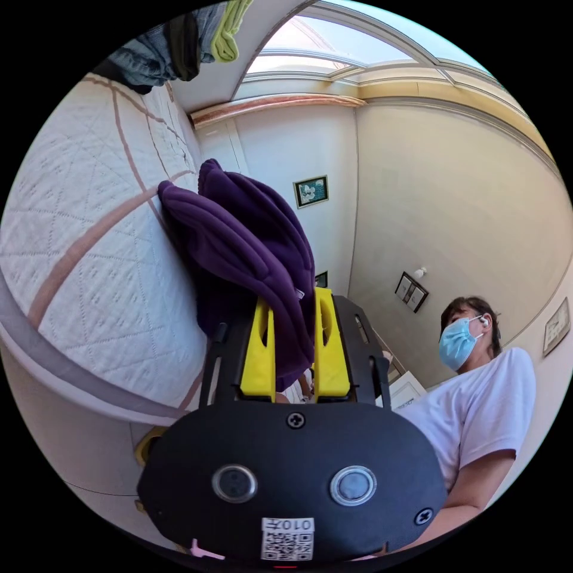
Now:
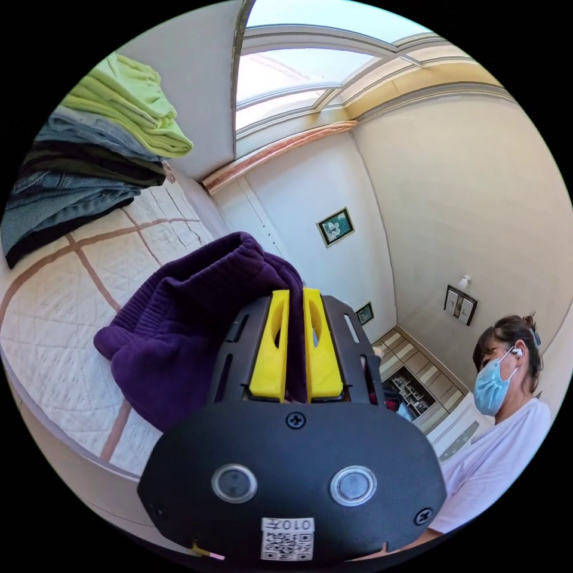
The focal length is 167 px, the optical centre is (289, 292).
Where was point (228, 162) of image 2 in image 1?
[223, 101]
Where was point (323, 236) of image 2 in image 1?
[297, 197]
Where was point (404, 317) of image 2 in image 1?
[356, 292]
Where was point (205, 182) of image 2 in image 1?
[194, 115]
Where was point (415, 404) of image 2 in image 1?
hidden
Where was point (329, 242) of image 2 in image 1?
[301, 203]
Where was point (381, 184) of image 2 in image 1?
[366, 164]
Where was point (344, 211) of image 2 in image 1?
[323, 179]
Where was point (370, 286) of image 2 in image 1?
[330, 256]
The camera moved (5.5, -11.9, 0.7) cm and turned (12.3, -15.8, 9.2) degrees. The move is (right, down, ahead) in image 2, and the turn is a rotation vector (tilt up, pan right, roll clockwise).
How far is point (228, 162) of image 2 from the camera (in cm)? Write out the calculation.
Same point in image 1: (223, 101)
Lens distortion: too large to triangulate
Estimated depth ≈ 135.1 cm
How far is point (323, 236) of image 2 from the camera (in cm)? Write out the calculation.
Same point in image 1: (297, 197)
Lens distortion: too large to triangulate
Estimated depth ≈ 234.3 cm
